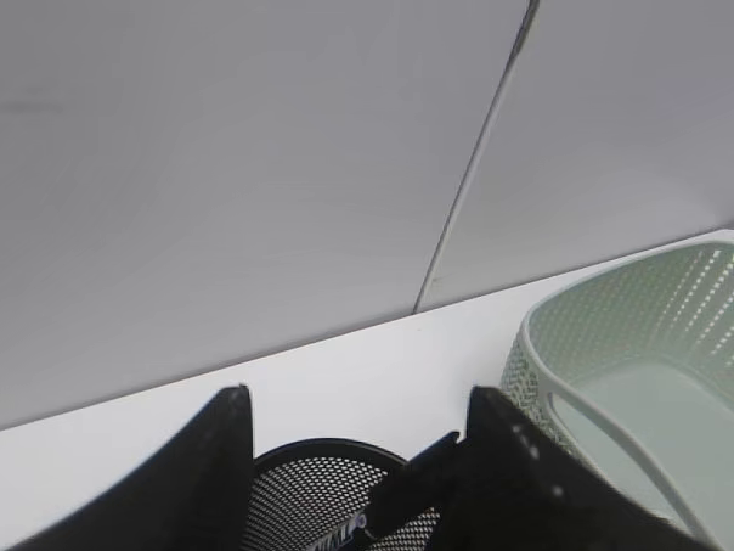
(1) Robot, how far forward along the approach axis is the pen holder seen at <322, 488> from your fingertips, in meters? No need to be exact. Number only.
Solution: 0.06
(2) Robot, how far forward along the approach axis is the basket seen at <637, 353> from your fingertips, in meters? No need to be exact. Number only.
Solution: 0.25
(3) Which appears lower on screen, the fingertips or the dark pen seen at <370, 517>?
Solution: The dark pen seen at <370, 517>.
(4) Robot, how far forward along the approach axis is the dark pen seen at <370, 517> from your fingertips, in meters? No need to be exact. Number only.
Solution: 0.05
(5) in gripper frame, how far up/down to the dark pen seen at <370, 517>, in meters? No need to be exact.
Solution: 0.06 down
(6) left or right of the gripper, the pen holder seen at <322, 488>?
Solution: left
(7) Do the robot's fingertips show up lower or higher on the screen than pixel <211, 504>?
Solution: Higher.
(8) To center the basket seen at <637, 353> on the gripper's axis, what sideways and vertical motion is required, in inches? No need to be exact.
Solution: 7 to the right; 5 down
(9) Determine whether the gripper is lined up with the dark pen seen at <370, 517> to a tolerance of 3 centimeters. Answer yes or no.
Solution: No.
